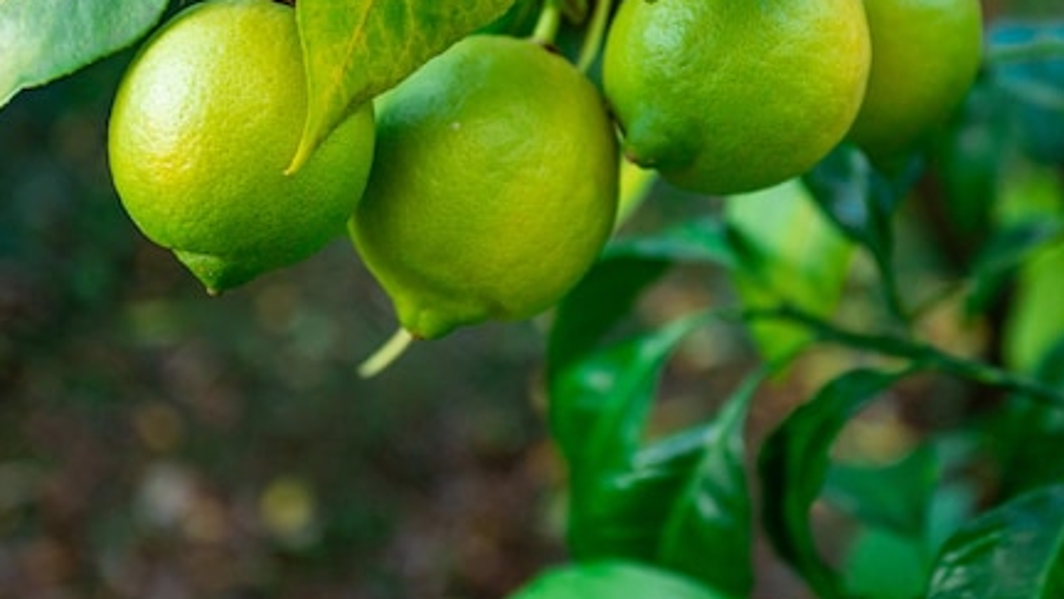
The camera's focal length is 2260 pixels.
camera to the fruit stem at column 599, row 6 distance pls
0.544 metres
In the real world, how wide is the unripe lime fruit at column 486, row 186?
0.053 metres
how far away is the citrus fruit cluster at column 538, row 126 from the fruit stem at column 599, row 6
0.075 metres
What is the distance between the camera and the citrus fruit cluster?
0.477 metres
